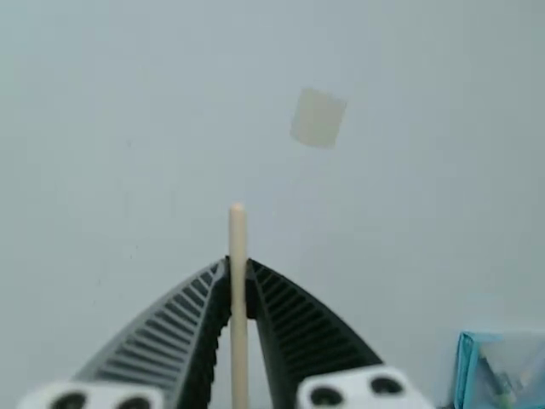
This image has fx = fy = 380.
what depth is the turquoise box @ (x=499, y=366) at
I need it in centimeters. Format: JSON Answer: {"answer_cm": 52}
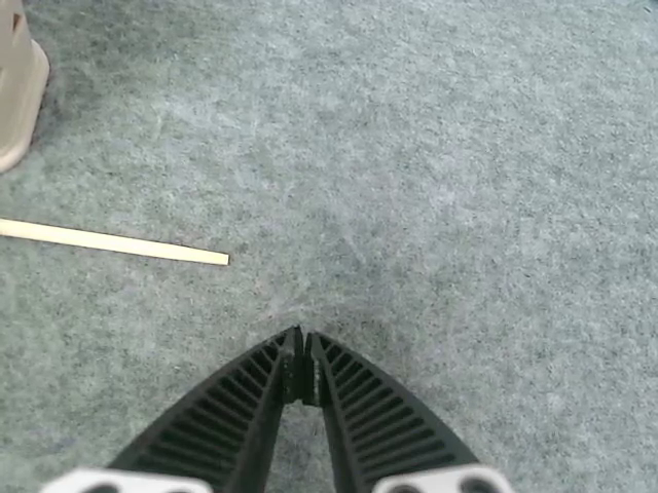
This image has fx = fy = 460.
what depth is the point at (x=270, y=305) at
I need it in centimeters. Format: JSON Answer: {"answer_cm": 18}
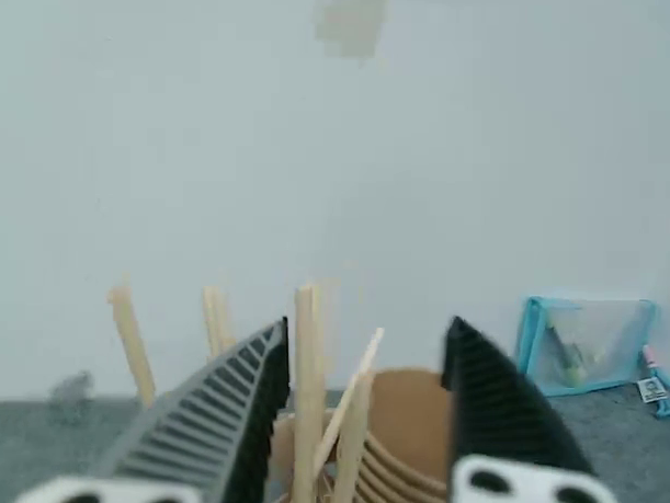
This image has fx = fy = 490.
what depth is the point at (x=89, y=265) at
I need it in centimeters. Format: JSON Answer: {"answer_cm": 39}
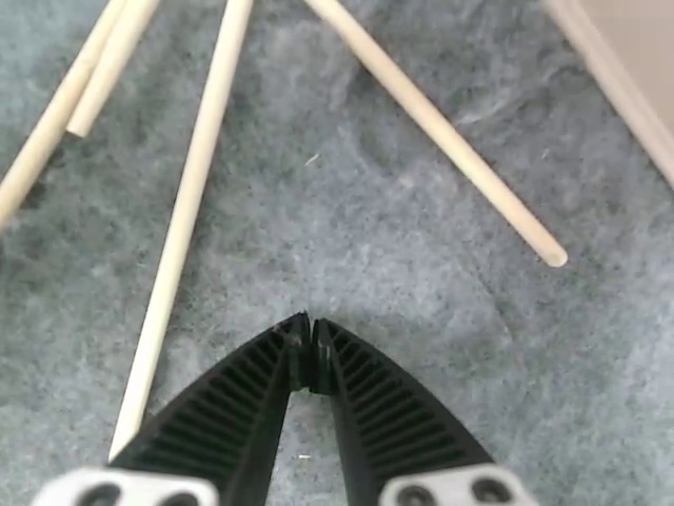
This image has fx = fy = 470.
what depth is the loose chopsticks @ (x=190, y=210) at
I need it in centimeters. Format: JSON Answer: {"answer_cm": 12}
